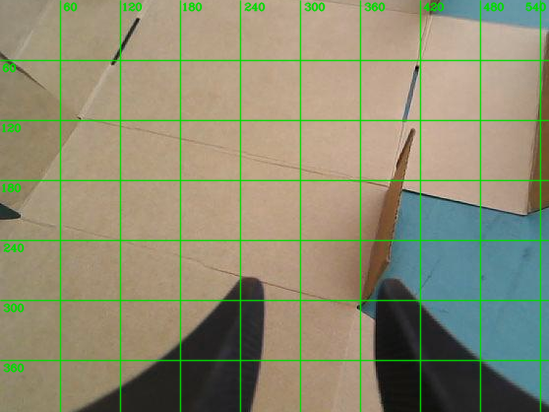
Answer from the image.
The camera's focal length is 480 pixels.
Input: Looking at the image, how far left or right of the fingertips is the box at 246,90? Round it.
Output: 6 centimetres left
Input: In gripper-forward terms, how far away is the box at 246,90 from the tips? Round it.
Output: about 33 centimetres
